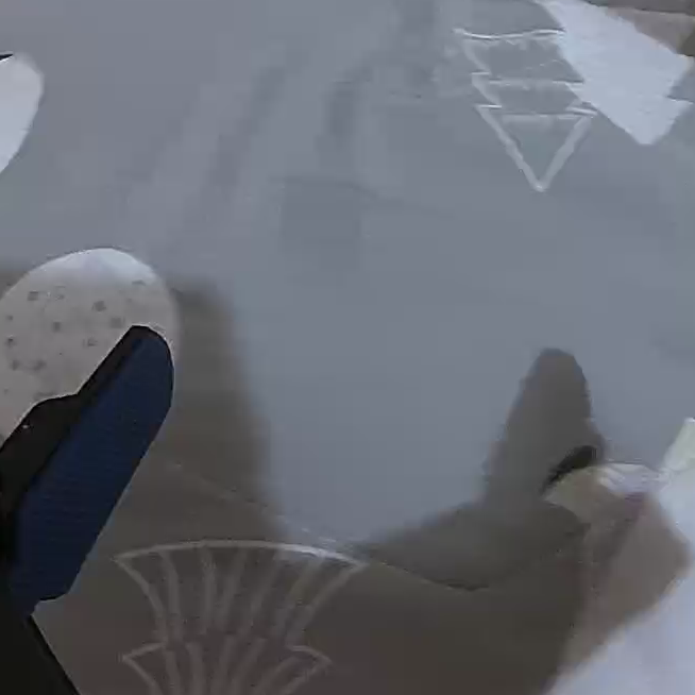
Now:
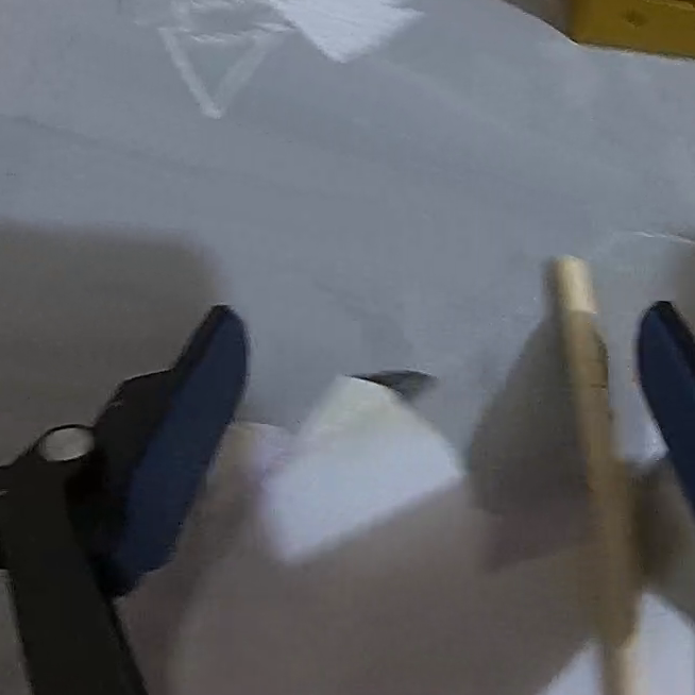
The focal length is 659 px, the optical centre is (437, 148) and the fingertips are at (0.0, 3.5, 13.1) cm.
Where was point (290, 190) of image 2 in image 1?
[626, 259]
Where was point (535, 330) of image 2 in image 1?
out of view
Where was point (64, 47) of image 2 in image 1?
[365, 113]
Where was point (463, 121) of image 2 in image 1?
out of view
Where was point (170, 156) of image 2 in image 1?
[510, 227]
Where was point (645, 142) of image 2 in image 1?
out of view
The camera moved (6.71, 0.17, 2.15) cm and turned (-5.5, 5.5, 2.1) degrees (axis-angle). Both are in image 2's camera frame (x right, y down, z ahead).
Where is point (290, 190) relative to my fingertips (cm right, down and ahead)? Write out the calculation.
Same point in image 1: (626, 259)
Lens distortion: small
Without the rotation = (626, 259) rotated by (5.5, -5.5, -2.1) degrees = (560, 187)
Parallax in x = 560 - 290 = 270 px
Pixels from centre = 560 - 437 = 123 px
Depth = (focal length * move right - pixels from centre * move ahead) / parallax = (659 * 6.71 - 123 * 2.15) / 270 = (4421.89 - 264.45) / 270 = 4157.44 / 270 = 15.4 cm
Right of the camera = (x - centre x) * depth / focal length = (290 - 437) * 15.4 / 659 = -3.4 cm
Down from the camera = (y - centre y) * depth / focal length = (190 - 148) * 15.4 / 659 = 1.0 cm
From the fingertips = (right, down, depth) - fingertips = (-3.4, 1.0, 15.4) - (0.0, 3.5, 13.1) = (-3.4, -2.5, 2.3) cm
Between the fingers? no
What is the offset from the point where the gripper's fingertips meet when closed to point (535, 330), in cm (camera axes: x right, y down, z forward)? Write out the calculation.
Same point in image 1: out of view, so can't triangulate
Depth by eye ≈ 13.5 cm
Right of the camera = (x - centre x) * depth / focal length = (535 - 437) * 13.5 / 659 = 2.0 cm
Down from the camera = (y - centre y) * depth / focal length = (330 - 148) * 13.5 / 659 = 3.7 cm
From the fingertips = (right, down, depth) - fingertips = (2.0, 3.7, 13.5) - (0.0, 3.5, 13.1) = (2.0, 0.2, 0.4) cm
Between the fingers? maybe
